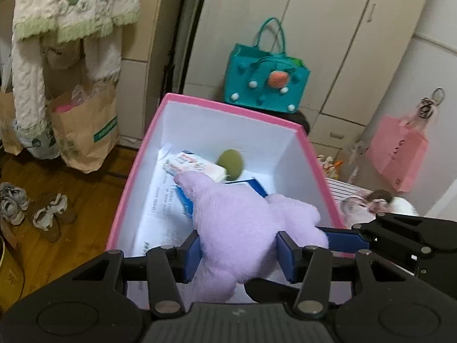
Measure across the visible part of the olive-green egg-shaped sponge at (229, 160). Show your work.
True span ≈ 4.4 cm
Edges: (223, 151), (239, 176)
Span in the image = √((239 - 223)² + (176 - 151)²) = 30 px
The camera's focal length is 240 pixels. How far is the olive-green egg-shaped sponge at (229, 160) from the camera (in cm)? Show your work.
Distance from the camera = focal length · true span / span in the image = 240 · 4.4 / 30 = 35.2 cm
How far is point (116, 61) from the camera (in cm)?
91.3
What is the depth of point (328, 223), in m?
0.244
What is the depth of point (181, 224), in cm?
29.5
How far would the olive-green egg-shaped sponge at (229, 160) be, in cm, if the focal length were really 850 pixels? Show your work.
Distance from the camera = focal length · true span / span in the image = 850 · 4.4 / 30 = 124.7 cm
